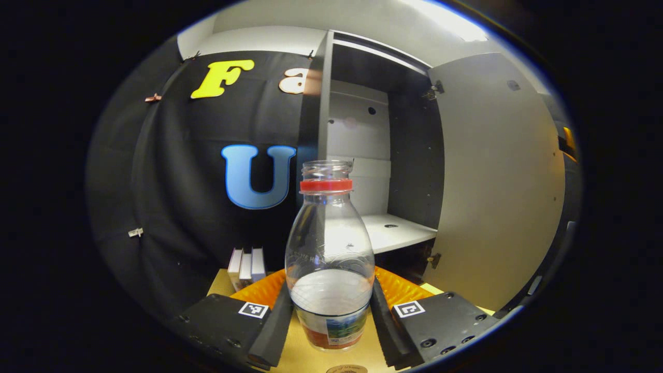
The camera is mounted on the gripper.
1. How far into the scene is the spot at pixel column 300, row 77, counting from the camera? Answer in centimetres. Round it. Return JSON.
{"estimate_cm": 71}
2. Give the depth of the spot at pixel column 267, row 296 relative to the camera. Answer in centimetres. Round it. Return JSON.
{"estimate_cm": 8}
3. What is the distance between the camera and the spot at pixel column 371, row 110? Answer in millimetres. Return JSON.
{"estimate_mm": 615}
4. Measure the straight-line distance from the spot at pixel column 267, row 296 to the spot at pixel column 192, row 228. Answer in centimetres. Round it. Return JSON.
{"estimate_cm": 75}
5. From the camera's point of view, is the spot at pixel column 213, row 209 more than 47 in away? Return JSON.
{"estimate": false}
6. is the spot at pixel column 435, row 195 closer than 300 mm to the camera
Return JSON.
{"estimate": false}
